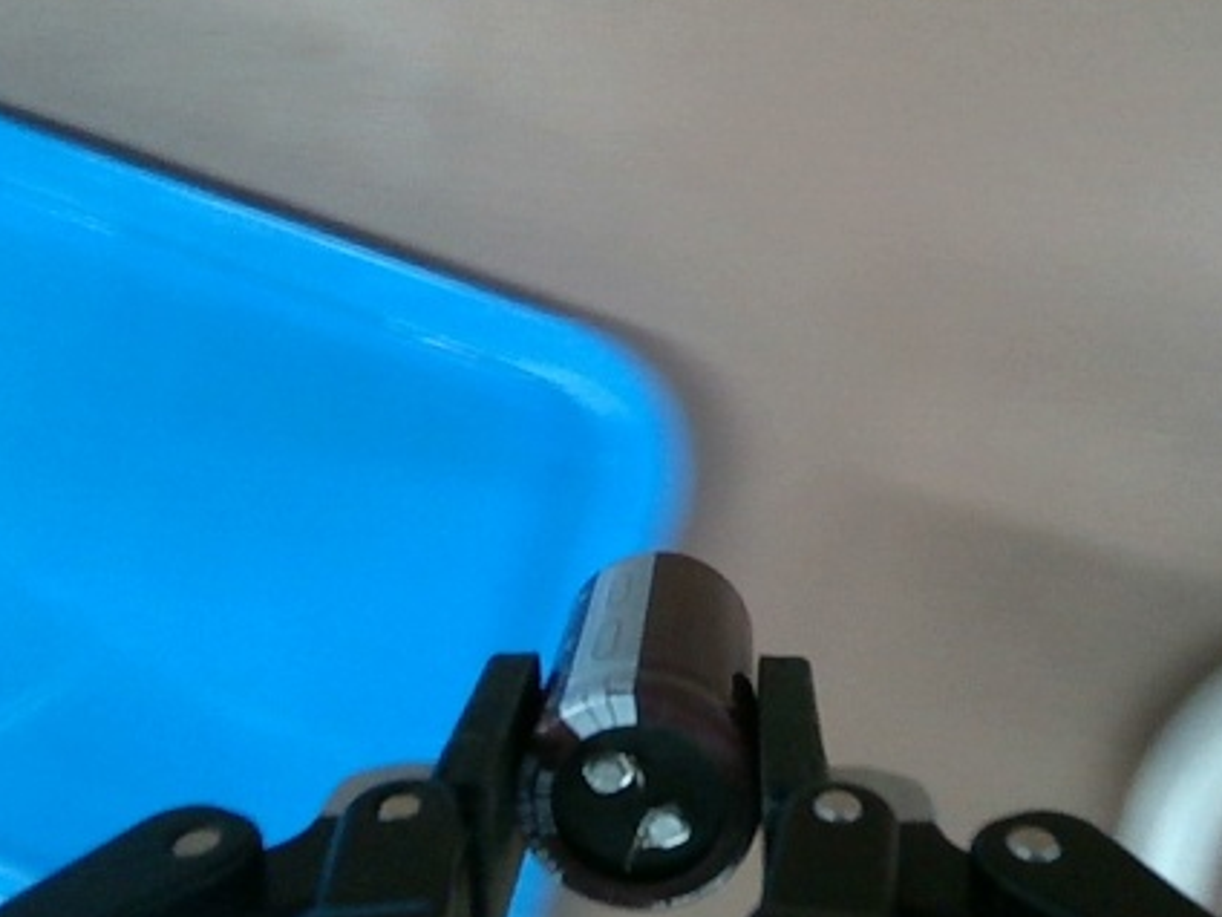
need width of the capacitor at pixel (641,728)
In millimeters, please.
Maybe 28 mm.
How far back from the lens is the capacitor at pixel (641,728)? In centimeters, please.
Looks like 13.7 cm.
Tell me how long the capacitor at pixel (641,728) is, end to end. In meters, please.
0.053 m.
